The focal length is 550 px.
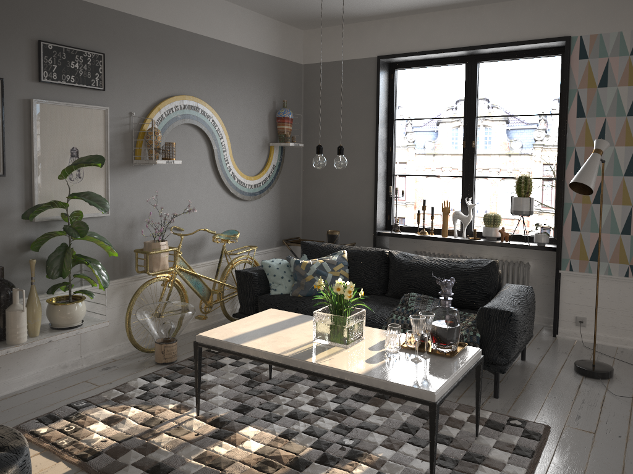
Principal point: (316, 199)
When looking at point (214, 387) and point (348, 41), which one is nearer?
point (214, 387)

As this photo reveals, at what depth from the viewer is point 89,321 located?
3.78 meters

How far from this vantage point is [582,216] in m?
4.71

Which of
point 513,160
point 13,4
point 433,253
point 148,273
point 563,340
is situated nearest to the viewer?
point 13,4

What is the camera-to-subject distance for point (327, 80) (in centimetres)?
601

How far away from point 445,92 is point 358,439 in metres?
36.0

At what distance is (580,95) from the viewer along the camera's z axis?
15.3 ft

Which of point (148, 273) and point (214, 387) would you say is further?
point (148, 273)

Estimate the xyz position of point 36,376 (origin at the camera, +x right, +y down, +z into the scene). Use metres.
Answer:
(-1.87, 1.18, 3.66)

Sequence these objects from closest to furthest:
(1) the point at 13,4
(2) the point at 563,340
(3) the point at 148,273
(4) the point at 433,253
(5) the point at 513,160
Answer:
(1) the point at 13,4 → (3) the point at 148,273 → (2) the point at 563,340 → (4) the point at 433,253 → (5) the point at 513,160

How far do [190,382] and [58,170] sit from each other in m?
1.69

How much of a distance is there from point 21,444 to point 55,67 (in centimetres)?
244

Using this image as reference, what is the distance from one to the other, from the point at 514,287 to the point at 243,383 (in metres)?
2.10

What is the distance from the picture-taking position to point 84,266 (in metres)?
3.95

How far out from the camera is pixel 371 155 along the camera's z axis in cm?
577

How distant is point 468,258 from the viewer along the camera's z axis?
5480 millimetres

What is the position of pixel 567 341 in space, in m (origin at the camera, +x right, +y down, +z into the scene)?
(2.16, 1.23, 4.71)

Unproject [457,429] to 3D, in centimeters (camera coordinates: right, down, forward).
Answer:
(79, 130, 307)

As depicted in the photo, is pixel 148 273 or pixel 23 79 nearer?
pixel 23 79

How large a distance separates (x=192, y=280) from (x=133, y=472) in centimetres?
211

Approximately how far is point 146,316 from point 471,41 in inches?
148

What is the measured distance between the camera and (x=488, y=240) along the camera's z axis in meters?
5.23

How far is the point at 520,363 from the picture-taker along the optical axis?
4173 mm
